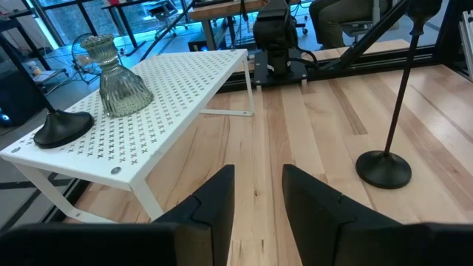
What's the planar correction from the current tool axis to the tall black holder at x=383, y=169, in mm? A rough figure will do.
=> The in-plane displacement from the gripper axis to the tall black holder at x=383, y=169 amounts to 182 millimeters right and 95 millimeters down.
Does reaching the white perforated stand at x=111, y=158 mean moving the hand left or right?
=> Easy: left.
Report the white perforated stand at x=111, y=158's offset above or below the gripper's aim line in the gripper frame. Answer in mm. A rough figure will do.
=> The up/down move of the end effector in its own frame that lines it up with the white perforated stand at x=111, y=158 is 49 millimeters down.
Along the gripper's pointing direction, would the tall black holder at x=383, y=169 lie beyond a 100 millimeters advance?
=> Yes.
